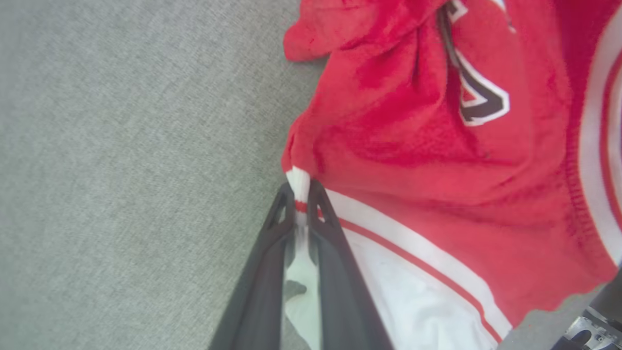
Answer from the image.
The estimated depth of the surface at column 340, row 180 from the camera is 4.7 in.
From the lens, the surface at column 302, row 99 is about 5.1 in away.
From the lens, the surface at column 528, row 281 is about 4.8 in away.
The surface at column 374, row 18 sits 4.0 in from the camera.
